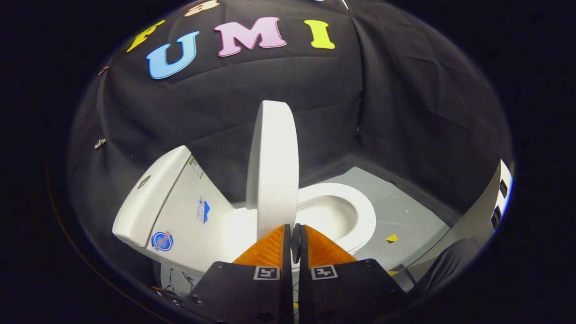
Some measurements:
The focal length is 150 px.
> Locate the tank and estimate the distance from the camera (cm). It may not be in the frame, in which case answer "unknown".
column 177, row 201, 23 centimeters
